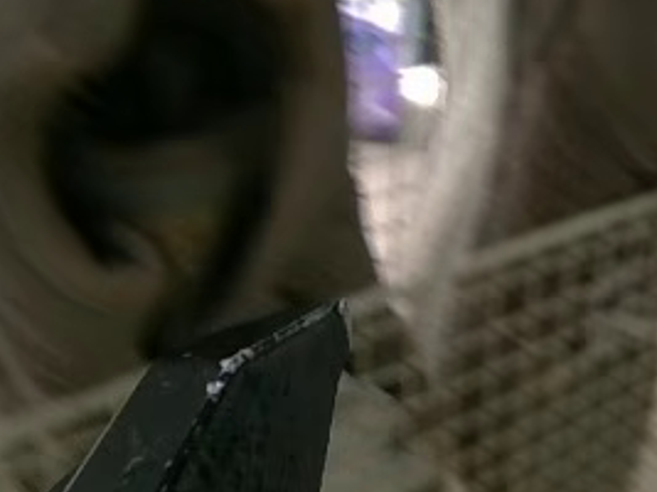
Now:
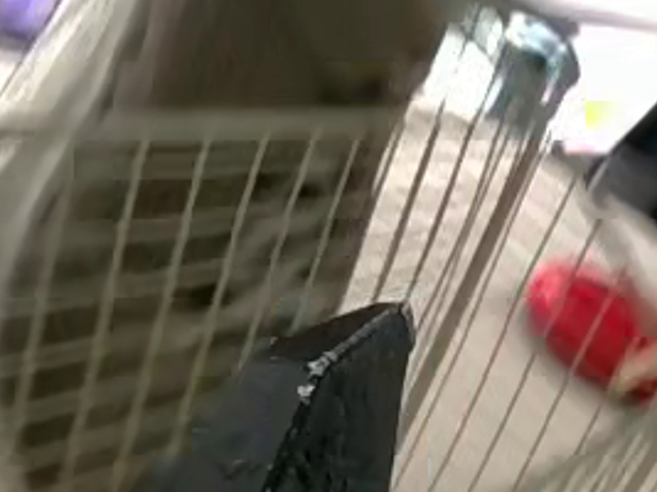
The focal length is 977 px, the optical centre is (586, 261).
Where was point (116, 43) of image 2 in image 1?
[491, 175]
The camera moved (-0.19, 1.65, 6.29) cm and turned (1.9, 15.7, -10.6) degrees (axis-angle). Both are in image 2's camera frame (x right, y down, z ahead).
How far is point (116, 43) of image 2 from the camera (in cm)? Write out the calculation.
Same point in image 1: (491, 175)
Lens distortion: small
Corrected for the turn = (491, 175) rotated by (-1.9, -15.7, 10.6) degrees = (224, 160)
Disparity in y = 160 − 43 = 117 px
Pixels from centre = 160 − 261 = -101 px
Depth = (focal length × move down − pixels from centre × move ahead) ÷ disparity = (977 × 1.65 − (-101) × 6.29) ÷ 117 = (1612.05 − (-635.29)) ÷ 117 = 2247.34 ÷ 117 = 19.2 cm
